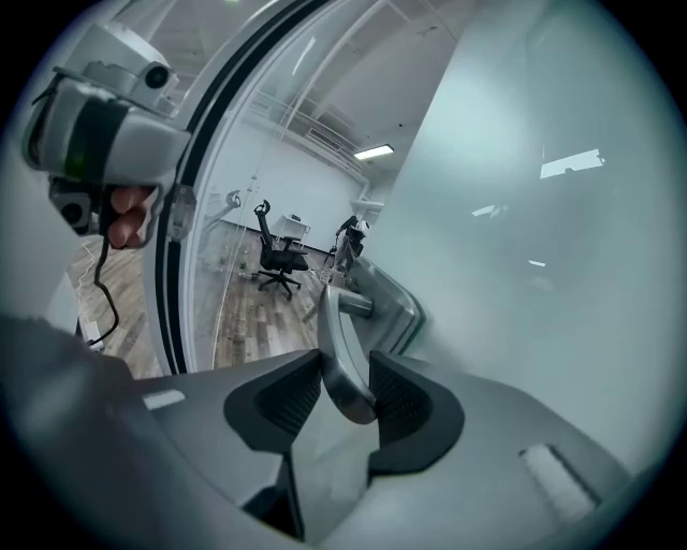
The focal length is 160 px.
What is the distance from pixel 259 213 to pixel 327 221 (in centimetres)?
306.0

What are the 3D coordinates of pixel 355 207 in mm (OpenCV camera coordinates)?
(304, -1988, 4817)

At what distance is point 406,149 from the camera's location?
120.37 inches

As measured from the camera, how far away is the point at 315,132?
3.341 metres

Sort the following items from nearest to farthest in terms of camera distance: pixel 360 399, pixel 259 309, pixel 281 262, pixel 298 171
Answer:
pixel 360 399 → pixel 259 309 → pixel 281 262 → pixel 298 171

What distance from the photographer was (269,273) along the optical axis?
222.0cm

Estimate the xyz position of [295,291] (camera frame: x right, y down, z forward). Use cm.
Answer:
(-74.7, 29.6, 232.4)

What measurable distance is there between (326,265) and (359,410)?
154.94 inches

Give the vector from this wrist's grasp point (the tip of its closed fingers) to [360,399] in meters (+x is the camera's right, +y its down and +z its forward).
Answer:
(0.015, 0.015, -0.033)

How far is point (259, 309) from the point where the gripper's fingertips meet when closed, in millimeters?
1846

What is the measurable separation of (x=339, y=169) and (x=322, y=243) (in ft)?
7.339

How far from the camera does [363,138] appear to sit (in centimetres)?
337.9

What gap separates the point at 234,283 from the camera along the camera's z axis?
1.819 m

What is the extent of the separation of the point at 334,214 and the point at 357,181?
1.265 m

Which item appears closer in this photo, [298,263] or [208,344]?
[208,344]

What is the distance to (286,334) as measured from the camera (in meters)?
1.514

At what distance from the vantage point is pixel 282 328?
1568 millimetres

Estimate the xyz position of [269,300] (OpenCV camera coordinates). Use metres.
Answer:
(-0.939, 0.352, 1.869)

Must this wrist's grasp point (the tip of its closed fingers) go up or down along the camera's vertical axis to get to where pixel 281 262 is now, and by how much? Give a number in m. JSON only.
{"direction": "up", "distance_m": 0.168}

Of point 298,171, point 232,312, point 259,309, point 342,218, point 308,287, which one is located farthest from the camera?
point 342,218

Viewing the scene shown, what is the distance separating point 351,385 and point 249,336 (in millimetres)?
1577

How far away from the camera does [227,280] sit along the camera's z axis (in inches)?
62.70

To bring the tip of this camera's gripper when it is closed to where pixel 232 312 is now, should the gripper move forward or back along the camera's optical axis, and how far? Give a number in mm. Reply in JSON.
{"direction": "forward", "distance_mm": 1309}

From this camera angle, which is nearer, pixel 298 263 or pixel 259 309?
pixel 259 309

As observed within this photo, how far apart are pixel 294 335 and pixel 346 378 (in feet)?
5.506

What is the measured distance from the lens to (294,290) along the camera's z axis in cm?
232.5

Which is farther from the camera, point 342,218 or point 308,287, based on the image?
point 342,218
